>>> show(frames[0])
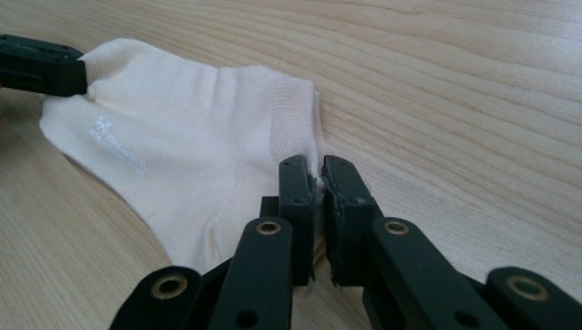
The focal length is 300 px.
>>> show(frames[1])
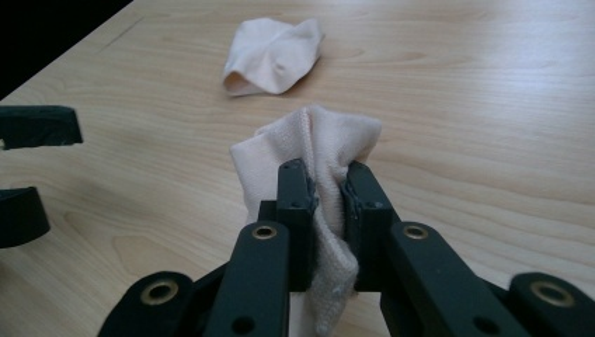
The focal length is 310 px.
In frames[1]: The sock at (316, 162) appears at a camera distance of 9 centimeters.
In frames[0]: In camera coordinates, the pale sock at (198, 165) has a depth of 11 centimeters.
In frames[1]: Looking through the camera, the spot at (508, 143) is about 18 centimeters away.
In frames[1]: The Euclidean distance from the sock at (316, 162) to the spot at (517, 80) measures 19 centimeters.
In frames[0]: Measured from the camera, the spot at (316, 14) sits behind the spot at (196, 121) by 4 centimeters.
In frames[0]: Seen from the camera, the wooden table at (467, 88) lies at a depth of 12 centimeters.
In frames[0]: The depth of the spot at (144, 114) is 15 centimeters.
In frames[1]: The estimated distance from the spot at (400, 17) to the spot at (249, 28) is 14 centimeters.
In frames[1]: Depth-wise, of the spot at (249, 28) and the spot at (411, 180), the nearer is the spot at (411, 180).
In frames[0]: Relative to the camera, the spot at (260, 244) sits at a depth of 6 centimeters.
